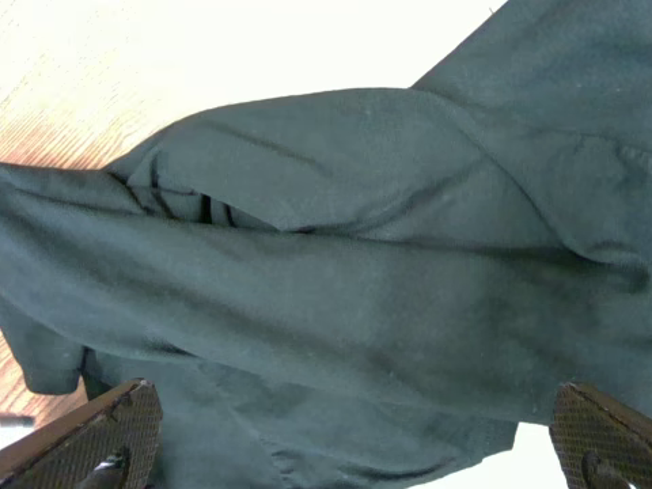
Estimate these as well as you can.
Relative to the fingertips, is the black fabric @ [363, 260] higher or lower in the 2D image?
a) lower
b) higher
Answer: b
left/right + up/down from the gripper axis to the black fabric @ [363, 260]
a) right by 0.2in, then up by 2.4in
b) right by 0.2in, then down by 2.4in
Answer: b
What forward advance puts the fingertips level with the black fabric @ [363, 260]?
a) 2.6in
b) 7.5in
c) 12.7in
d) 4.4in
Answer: b
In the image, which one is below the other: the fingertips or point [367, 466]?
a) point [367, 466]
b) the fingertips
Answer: a
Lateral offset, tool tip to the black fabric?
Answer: right by 0.2in
